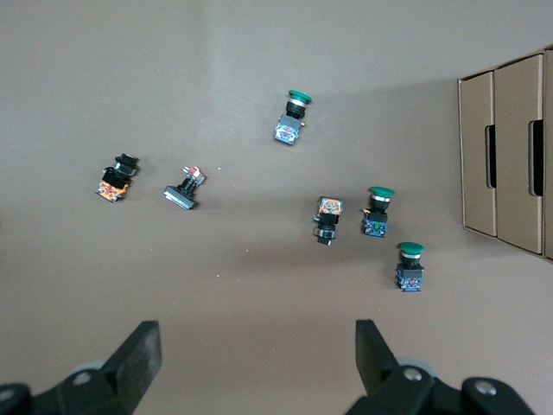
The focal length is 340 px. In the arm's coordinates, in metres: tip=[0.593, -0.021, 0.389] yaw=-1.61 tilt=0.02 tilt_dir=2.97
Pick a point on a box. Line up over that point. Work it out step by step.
Box: at (510, 151)
Spot straight below the gripper: (270, 211)
Gap right in the picture ~ 0.315 m
Gap up in the picture ~ 0.090 m
Picture right, in the arm's axes = (cos(yaw), sin(yaw)) = (cos(-1.61), sin(-1.61)) = (-0.039, -0.999)
Picture up, in the arm's axes = (-sin(yaw), cos(yaw)) = (0.999, -0.039)
Move = gap right * picture right + gap up * picture up = 0.315 * (-0.039, -0.999) + 0.090 * (0.999, -0.039) = (0.078, -0.318) m
Target = tip + move = (0.593, -0.021) + (0.078, -0.318) = (0.671, -0.339) m
Length of the move = sqrt(0.078**2 + (-0.318)**2) = 0.327 m
Already lined up (within 0.02 m)? 0.327 >= 0.02, so no
